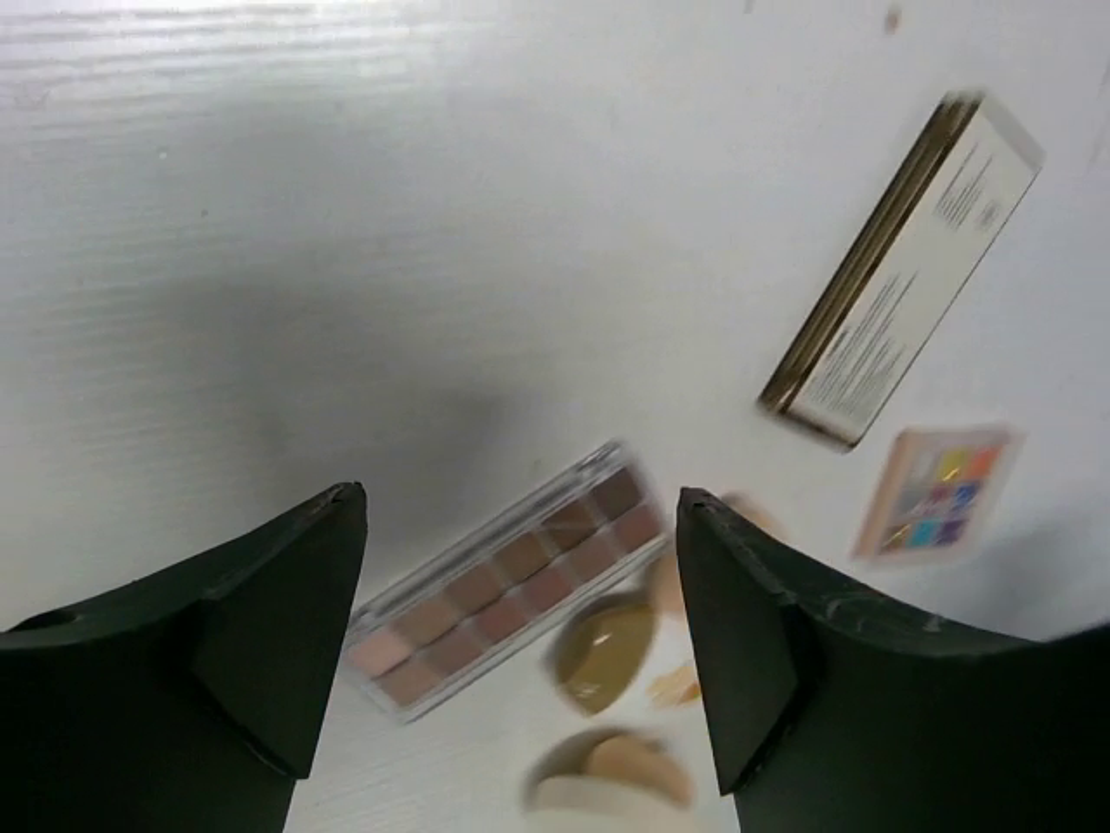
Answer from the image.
Question: Looking at this picture, how long is the slim boxed case?
Answer: 134 mm.

Question: In this picture, how far from the camera is the slim boxed case?
Answer: 250 mm.

Question: how far the multicolour palette located at (937, 491) from the slim boxed case located at (902, 269)
Answer: 134 mm.

